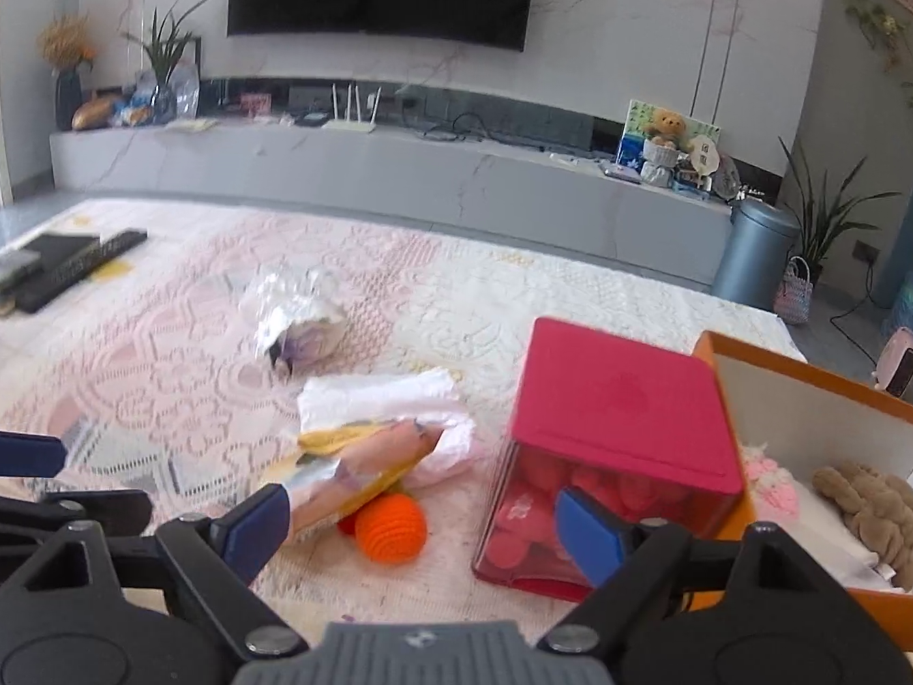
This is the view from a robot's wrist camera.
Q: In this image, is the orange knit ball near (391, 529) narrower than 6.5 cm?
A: yes
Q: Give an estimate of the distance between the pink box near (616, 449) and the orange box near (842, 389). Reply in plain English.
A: Looks like 25.6 cm.
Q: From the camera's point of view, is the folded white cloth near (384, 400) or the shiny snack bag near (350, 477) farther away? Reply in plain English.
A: The folded white cloth.
